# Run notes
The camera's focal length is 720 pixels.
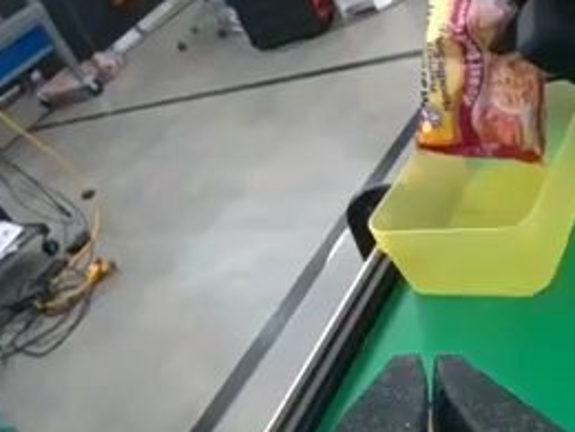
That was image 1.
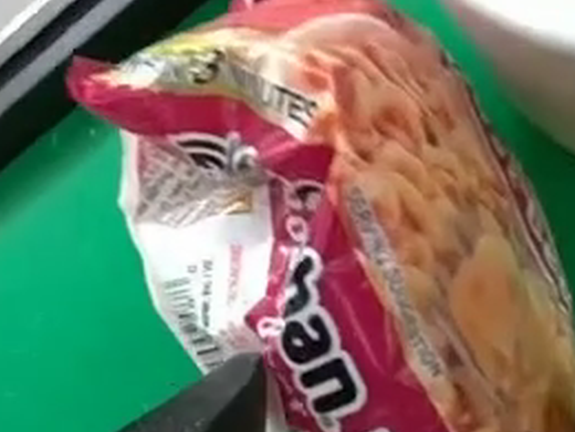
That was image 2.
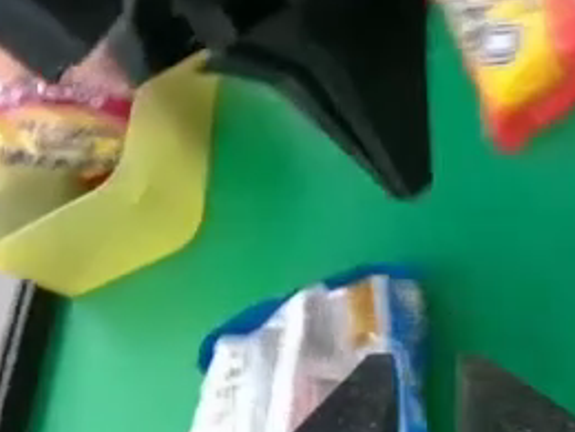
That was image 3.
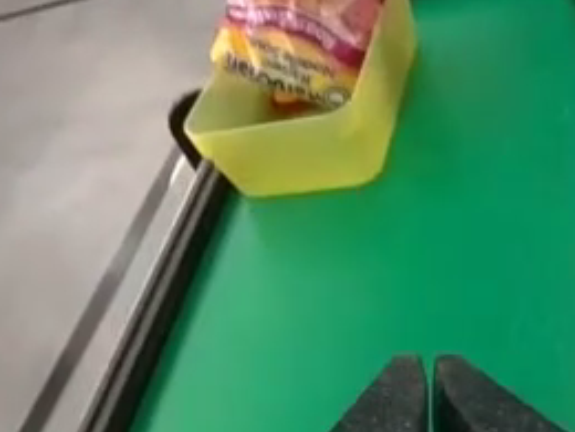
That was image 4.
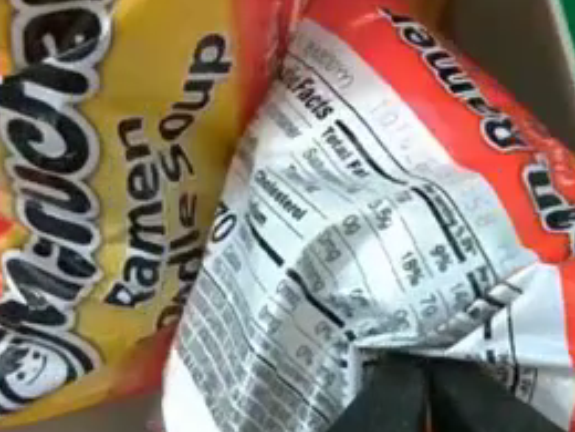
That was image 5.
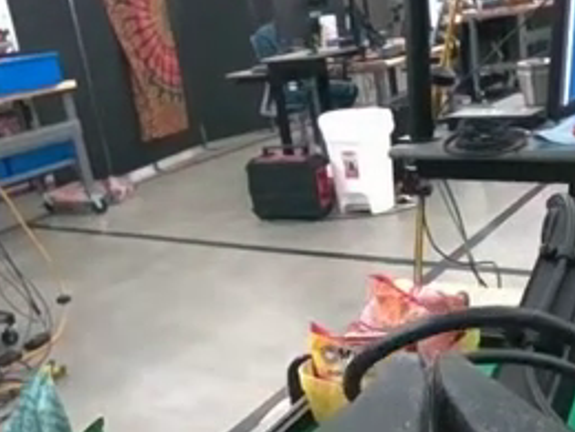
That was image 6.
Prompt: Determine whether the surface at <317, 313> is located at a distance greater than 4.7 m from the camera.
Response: No.

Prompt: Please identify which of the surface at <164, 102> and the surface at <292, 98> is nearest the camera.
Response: The surface at <292, 98>.

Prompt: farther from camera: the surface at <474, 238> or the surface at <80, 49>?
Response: The surface at <80, 49>.

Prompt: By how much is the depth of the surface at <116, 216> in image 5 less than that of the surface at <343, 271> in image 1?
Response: 2.06 m.

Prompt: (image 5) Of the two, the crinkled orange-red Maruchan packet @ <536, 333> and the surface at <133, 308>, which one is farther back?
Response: The surface at <133, 308>.

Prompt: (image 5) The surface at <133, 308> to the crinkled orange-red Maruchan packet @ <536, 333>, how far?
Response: Approximately 0.06 m.

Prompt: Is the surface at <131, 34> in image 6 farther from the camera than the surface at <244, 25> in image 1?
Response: Yes.

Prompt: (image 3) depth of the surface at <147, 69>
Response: Approximately 0.26 m.

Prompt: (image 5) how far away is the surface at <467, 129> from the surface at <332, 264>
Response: Approximately 0.03 m.

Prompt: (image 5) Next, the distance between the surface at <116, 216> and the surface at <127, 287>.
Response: Approximately 0.01 m.

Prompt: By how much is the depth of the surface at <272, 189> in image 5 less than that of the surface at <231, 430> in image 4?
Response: 0.28 m.

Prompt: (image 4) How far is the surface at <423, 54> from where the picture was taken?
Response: Approximately 0.55 m.

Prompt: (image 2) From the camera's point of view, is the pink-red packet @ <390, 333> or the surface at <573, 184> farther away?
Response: The surface at <573, 184>.

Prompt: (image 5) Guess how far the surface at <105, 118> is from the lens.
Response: Approximately 0.10 m.

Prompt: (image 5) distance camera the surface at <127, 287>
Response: Approximately 0.11 m.

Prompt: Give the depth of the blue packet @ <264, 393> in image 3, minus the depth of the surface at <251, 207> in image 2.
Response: 0.16 m.

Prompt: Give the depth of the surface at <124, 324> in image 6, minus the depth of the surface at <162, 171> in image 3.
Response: 3.04 m.

